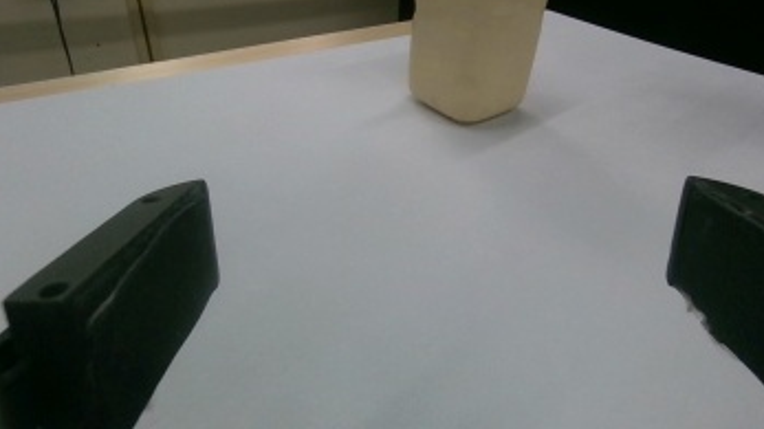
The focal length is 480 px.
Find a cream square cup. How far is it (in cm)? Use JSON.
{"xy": [474, 38], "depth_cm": 33.9}
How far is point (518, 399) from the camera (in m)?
0.187
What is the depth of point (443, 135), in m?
0.367
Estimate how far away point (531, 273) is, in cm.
24.7
